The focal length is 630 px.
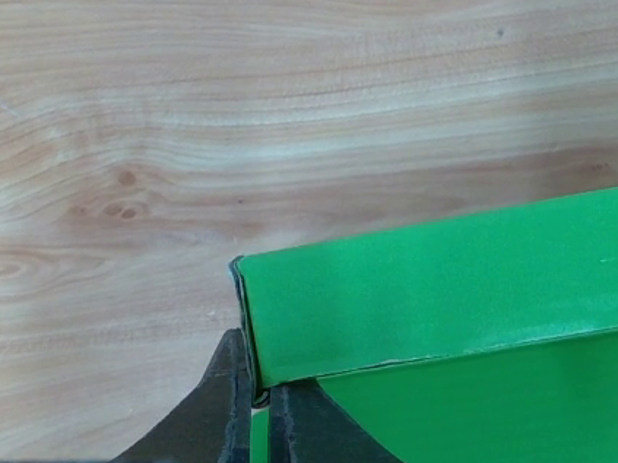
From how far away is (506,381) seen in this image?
0.178 m

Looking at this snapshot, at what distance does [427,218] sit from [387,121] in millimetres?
32

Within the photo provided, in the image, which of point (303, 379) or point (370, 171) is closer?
point (303, 379)

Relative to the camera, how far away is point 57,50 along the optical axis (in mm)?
207

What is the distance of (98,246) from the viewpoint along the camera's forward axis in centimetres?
19.5

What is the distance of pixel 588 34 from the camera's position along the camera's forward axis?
7.71 inches

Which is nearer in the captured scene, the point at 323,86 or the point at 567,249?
the point at 567,249

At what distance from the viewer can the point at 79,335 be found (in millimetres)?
190

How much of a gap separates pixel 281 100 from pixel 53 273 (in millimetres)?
90

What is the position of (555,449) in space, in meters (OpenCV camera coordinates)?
(0.066, 0.059, 0.170)

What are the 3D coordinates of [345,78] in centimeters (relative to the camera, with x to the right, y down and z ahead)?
(1.1, -4.7, 19.9)

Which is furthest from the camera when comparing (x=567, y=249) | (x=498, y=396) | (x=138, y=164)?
(x=138, y=164)

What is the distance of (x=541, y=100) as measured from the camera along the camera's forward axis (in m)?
0.193

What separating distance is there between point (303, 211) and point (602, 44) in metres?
0.101

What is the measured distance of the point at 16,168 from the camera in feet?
0.660

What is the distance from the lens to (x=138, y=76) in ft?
0.668

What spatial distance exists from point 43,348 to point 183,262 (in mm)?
52

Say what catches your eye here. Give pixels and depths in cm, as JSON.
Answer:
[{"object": "raised wall", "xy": [257, 381], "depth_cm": 10.7}]
